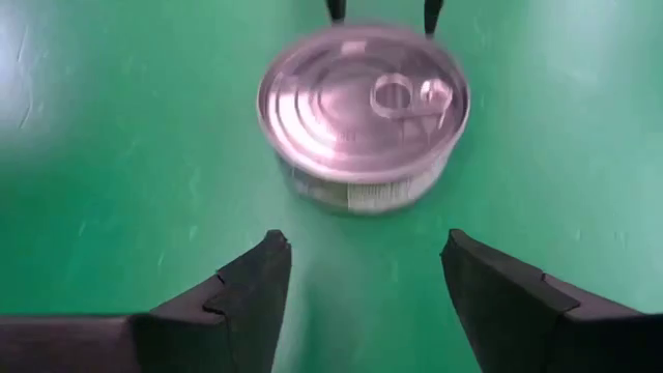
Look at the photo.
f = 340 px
Operator: How far off are the gripper fingertips from the silver-lidded tin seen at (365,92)? [cm] Digits only.
Robot: 6.7
